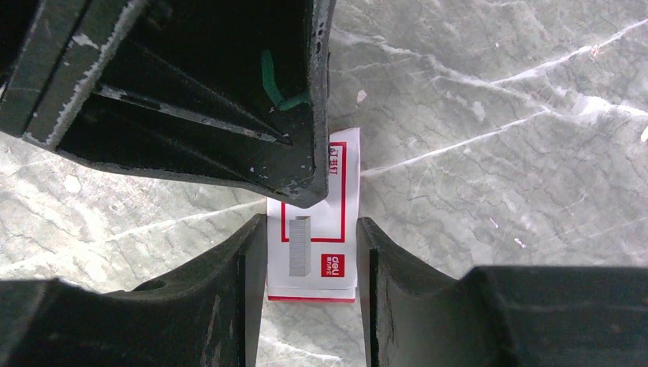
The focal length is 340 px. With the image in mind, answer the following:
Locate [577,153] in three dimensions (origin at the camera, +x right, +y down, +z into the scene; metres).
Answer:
(0.120, -0.014, 0.160)

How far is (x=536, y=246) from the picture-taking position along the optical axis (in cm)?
16.4

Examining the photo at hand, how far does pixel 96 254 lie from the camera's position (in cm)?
15.1

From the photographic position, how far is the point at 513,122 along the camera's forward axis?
156mm

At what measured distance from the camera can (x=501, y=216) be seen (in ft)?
0.528

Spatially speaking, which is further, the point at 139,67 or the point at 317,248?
the point at 317,248

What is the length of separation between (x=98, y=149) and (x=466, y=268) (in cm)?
15.4

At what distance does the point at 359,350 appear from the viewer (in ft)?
0.539

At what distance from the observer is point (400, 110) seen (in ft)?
0.499

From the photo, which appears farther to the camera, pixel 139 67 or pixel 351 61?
pixel 351 61

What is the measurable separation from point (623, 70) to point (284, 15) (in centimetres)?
17.3

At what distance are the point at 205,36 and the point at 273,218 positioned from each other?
8.9 cm

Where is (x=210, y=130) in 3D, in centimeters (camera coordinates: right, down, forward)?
(-2.9, -1.4, 8.9)

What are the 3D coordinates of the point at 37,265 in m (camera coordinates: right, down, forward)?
(-0.126, 0.036, 0.150)

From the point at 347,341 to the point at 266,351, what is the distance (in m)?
0.038

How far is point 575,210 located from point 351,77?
0.411ft

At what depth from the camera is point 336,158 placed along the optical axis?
143 mm

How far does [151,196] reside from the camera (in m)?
0.150

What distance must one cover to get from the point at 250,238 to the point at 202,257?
0.021 meters

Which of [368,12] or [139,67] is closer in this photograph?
[139,67]

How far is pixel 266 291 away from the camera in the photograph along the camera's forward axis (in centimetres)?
15.6
